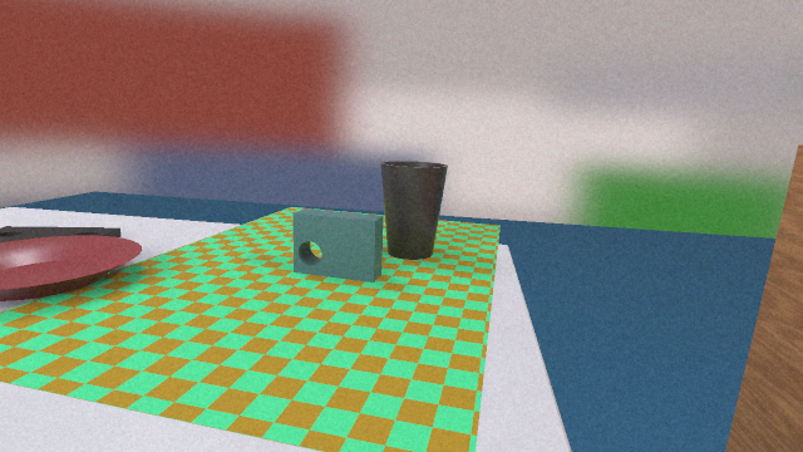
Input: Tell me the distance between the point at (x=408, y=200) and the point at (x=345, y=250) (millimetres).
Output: 98
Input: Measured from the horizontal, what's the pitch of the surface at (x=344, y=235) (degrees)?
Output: 90
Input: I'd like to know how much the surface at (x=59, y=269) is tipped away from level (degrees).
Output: 0
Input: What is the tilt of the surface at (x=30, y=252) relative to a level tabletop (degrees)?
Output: 28
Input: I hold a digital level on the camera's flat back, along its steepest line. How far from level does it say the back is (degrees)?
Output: 77
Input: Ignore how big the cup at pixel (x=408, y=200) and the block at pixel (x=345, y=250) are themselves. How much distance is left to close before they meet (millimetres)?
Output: 52
